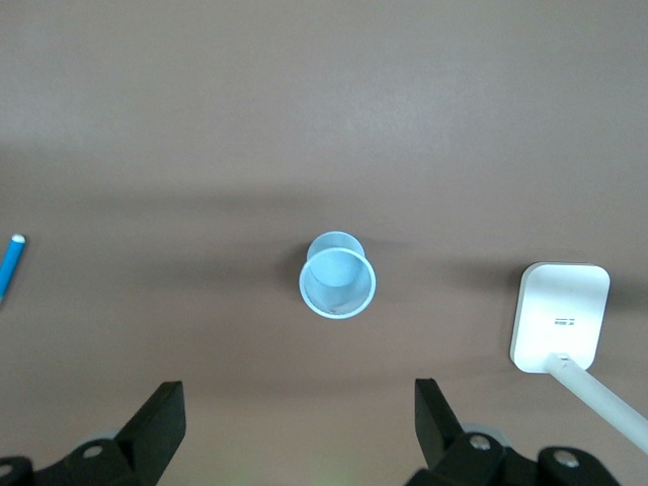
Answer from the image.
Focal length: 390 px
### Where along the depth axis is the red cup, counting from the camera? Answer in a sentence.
No red cup in view, so I can't say.

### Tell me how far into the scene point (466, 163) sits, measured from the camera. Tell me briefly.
Depth: 52 cm.

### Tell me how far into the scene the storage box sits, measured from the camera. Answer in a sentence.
I don't see the storage box anywhere in the frame.

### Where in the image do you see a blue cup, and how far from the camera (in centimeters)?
(336, 276), 54 cm

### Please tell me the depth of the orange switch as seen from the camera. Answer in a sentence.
I don't see the orange switch anywhere in the frame.

